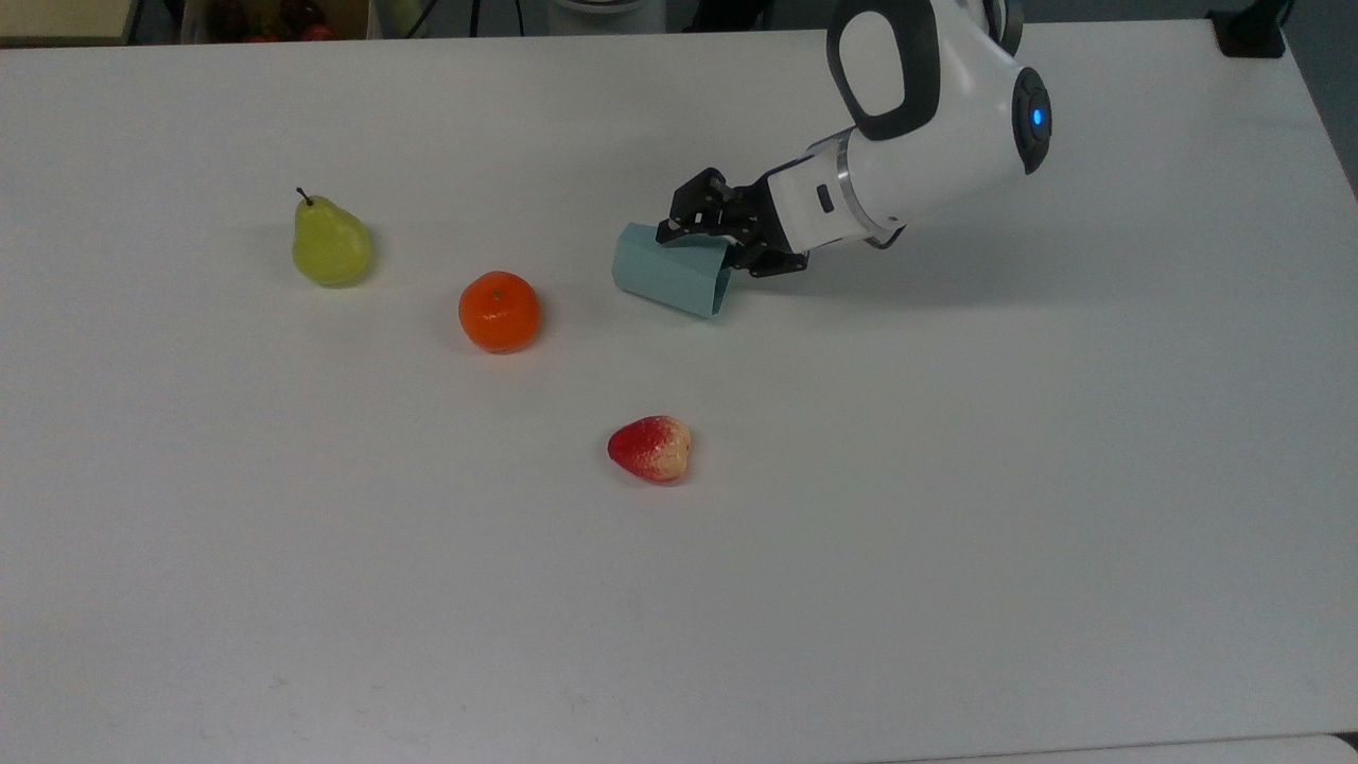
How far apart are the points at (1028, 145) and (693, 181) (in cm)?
28.6
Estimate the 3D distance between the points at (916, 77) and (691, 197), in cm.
22.8
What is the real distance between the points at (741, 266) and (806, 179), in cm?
19.1
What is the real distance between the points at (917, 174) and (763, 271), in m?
0.235
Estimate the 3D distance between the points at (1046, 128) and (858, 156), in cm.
13.3
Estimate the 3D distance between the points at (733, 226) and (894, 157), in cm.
17.6
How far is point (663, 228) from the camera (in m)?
0.871
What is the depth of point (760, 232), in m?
0.839
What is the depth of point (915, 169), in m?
0.684
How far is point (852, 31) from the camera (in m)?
0.671
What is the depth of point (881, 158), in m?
0.703
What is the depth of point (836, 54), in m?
0.687
